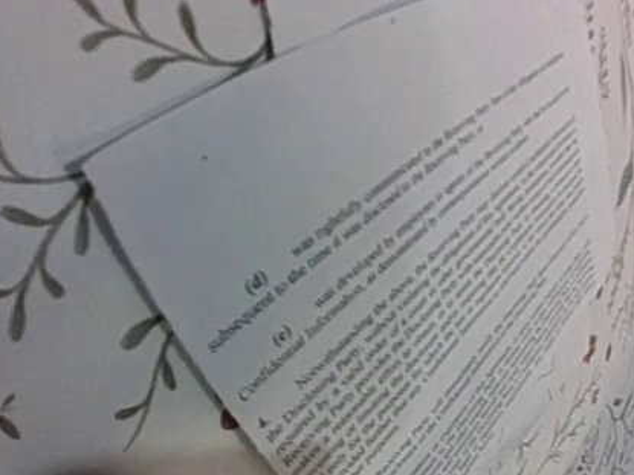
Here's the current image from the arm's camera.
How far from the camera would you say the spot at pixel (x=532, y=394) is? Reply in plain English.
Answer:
Looks like 19.5 cm.
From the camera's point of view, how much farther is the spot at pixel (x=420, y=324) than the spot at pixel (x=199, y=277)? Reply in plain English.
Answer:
4.5 cm farther.
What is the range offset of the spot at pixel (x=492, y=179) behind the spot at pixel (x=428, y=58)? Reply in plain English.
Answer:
My estimate is 2.6 cm.
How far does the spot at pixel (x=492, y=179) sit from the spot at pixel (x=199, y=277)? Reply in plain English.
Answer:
It's about 9.8 cm.
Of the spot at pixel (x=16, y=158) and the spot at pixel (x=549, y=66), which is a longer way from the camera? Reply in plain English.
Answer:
Looks like the spot at pixel (x=549, y=66).
